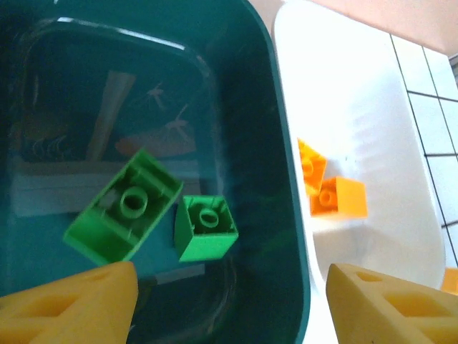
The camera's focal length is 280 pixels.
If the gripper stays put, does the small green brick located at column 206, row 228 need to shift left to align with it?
no
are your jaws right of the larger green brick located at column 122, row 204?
yes
